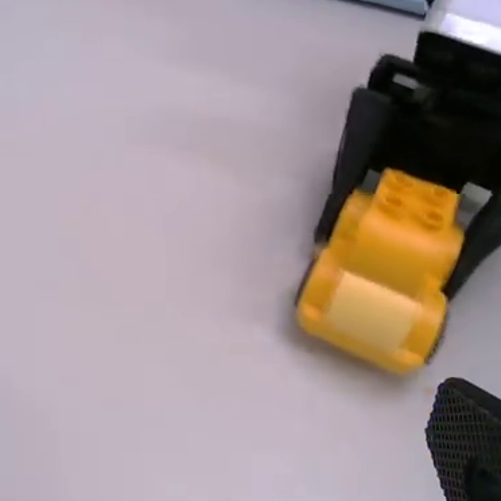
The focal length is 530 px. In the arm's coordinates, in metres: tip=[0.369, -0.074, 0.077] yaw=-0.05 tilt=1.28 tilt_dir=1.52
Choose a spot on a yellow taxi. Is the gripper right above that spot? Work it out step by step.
Yellow taxi: at (381, 276)
Where the gripper would land: below the picture
Offset right in the picture ≈ 0.084 m
Offset up in the picture ≈ 0.096 m
Picture right, in the arm's axes = (cos(yaw), sin(yaw)) = (cos(-0.05), sin(-0.05)) = (0.999, -0.050)
Picture up, in the arm's axes = (-sin(yaw), cos(yaw)) = (0.050, 0.999)
Move = offset right · picture right + offset up · picture up = 0.084 · (0.999, -0.050) + 0.096 · (0.050, 0.999) = (0.089, 0.092) m
Target = tip + move = (0.369, -0.074) + (0.089, 0.092) = (0.458, 0.018) m
Length of the move = √(0.089² + 0.092²) = 0.128 m
Lined up (within 0.02 m)? 0.128 ≥ 0.02, so no
